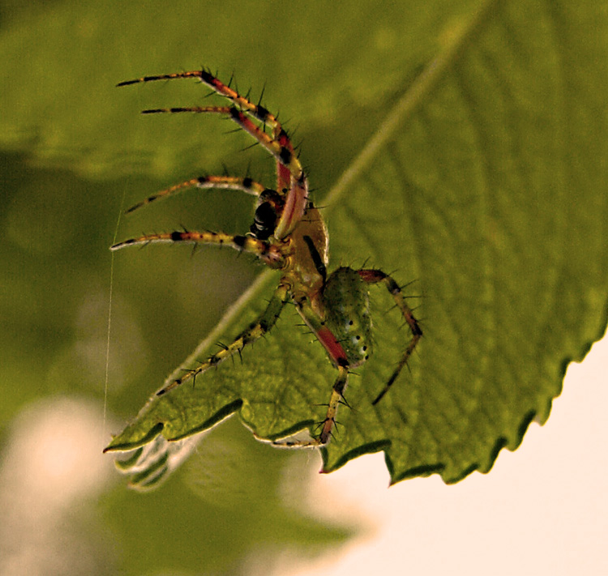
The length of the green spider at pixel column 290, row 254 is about 10 millimetres.
